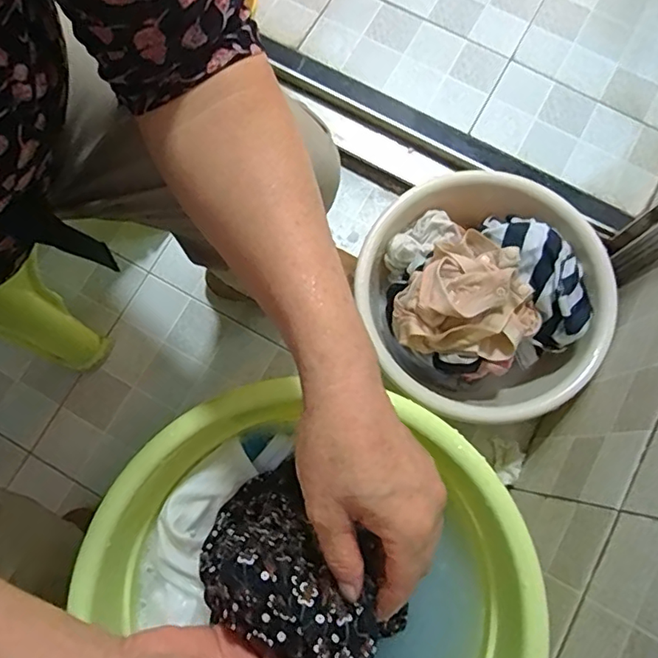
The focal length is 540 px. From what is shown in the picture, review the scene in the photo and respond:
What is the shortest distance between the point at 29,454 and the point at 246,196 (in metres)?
0.636

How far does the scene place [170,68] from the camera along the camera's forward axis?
11.48 inches

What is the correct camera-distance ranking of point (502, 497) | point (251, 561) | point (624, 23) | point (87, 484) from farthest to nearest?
point (624, 23) > point (87, 484) > point (502, 497) > point (251, 561)

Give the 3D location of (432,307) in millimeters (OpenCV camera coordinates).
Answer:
(119, -25, 621)

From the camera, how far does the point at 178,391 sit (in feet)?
2.537

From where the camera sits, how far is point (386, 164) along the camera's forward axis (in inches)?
32.37

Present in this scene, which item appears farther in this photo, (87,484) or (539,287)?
(87,484)

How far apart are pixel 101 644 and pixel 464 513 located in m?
0.298

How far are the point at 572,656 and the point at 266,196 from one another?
16.09 inches

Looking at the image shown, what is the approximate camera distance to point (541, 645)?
40.4cm

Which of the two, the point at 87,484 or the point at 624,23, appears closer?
the point at 87,484

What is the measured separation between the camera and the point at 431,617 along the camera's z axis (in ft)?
1.562

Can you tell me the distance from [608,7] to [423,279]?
0.603 m

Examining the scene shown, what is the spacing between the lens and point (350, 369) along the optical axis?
0.280 m

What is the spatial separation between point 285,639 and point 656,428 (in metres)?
0.363

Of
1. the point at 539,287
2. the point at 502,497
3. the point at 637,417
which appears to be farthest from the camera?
the point at 539,287

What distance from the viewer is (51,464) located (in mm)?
750

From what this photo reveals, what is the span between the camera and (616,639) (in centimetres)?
37.7

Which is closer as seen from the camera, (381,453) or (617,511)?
(381,453)

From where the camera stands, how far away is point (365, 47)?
0.855m

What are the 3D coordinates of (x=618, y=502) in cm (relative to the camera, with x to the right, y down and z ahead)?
(24.8, 14.9, 46.4)

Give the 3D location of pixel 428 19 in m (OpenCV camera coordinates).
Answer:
(0.158, -0.492, 0.863)

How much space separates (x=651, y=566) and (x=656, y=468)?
0.286 feet
